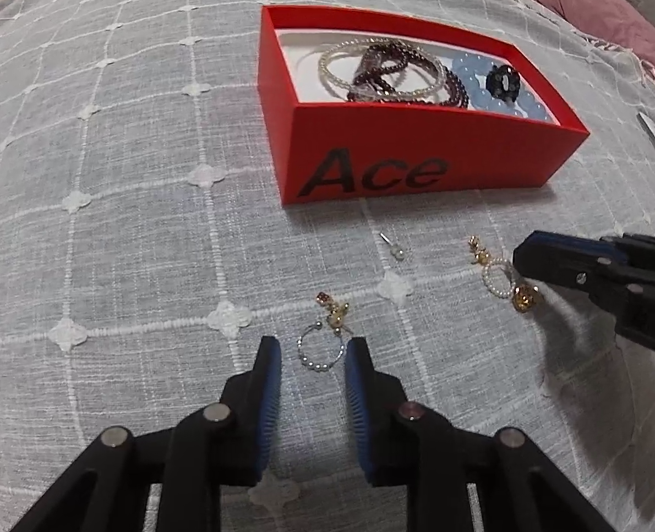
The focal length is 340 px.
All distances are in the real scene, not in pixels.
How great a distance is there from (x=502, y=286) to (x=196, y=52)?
0.799ft

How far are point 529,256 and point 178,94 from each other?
0.213 meters

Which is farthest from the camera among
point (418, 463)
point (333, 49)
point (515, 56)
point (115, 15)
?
point (115, 15)

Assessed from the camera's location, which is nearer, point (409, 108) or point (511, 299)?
point (409, 108)

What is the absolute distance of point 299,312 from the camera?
5.28 inches

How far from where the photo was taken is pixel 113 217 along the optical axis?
0.135 m

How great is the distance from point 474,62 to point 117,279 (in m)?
0.232

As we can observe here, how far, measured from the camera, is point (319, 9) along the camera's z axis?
0.141 metres

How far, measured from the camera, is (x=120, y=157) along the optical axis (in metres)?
0.148

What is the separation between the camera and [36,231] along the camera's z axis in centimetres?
12.3

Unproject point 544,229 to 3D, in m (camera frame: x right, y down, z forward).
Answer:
(0.132, -0.022, 0.175)

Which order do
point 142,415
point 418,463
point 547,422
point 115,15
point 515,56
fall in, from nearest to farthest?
point 418,463, point 142,415, point 547,422, point 515,56, point 115,15

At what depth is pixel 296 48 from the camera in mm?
147

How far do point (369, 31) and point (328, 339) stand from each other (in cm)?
16.6

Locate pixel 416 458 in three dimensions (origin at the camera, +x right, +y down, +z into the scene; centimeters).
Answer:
(1.9, 4.1, 6.2)

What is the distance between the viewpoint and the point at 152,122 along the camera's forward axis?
0.524ft

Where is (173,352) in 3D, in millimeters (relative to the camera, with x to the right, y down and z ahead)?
(-59, 33, 118)

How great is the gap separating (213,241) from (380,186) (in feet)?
0.263

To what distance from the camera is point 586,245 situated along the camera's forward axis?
123 mm

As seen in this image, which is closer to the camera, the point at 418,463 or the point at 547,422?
the point at 418,463

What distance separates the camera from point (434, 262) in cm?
15.5

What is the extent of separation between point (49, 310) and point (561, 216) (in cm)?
29.1
